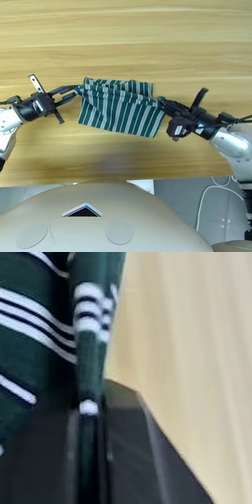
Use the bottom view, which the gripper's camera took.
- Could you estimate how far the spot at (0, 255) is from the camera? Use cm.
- 11.8 centimeters.
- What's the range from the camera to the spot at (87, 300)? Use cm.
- 10.6 centimeters.
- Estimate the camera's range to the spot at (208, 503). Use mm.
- 67 millimeters.
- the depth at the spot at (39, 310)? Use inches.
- 4.5 inches.
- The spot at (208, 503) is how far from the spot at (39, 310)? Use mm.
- 74 millimeters.
